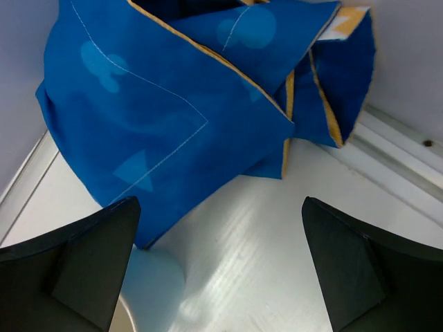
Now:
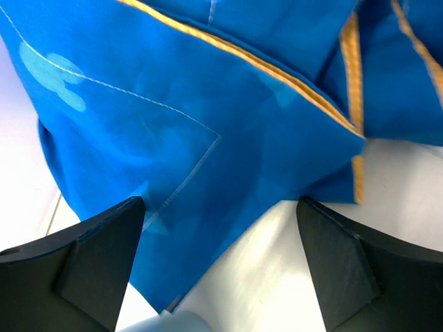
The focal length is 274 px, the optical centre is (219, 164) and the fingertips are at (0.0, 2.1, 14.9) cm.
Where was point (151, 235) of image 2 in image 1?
[140, 190]
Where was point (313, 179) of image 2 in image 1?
[261, 160]
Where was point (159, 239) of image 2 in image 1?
[146, 194]
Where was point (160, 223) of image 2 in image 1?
[149, 182]
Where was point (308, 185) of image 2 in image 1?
[255, 163]
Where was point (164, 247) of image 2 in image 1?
[149, 201]
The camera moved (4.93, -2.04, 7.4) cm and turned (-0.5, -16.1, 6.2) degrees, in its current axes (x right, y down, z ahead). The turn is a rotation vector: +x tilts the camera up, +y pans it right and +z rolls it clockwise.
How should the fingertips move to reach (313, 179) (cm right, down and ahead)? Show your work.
Same point in image 1: (261, 160)
Lens distortion: small
Corrected for the turn = (261, 160) rotated by (0.5, 16.1, -6.2) degrees = (345, 148)
Disparity in x = 345 − 313 = 32 px
Pixels from centre = 345 − 219 = 126 px
Depth = (focal length × move right − pixels from centre × move ahead) / disparity = (274 × 4.93 − 126 × 7.4) / 32 = (1350.82 − 932.4) / 32 = 418.42 / 32 = 13.1 cm
Right of the camera = (x − centre x) × depth / focal length = (313 − 219) × 13.1 / 274 = 4.5 cm
Down from the camera = (y − centre y) × depth / focal length = (179 − 164) × 13.1 / 274 = 0.7 cm
From the fingertips = (right, down, depth) − fingertips = (4.5, 0.7, 13.1) − (0.0, 2.1, 14.9) = (4.5, -1.4, -1.8) cm
Would closing now pinch that exact spot? no
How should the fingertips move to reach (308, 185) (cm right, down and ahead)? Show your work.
Same point in image 1: (255, 163)
Lens distortion: small
Corrected for the turn = (255, 163) rotated by (0.5, 16.1, -6.2) degrees = (338, 152)
Disparity in y = 152 − 185 = -33 px
Pixels from centre = 152 − 164 = -12 px
Depth = (focal length × move down − pixels from centre × move ahead) / disparity = (274 × (-2.04) − (-12) × 7.4) / (-33) = (-558.96 − (-88.8)) / (-33) = -470.16 / (-33) = 14.2 cm
Right of the camera = (x − centre x) × depth / focal length = (308 − 219) × 14.2 / 274 = 4.6 cm
Down from the camera = (y − centre y) × depth / focal length = (185 − 164) × 14.2 / 274 = 1.1 cm
From the fingertips = (right, down, depth) − fingertips = (4.6, 1.1, 14.2) − (0.0, 2.1, 14.9) = (4.6, -1.0, -0.7) cm
Would closing now pinch that exact spot? maybe
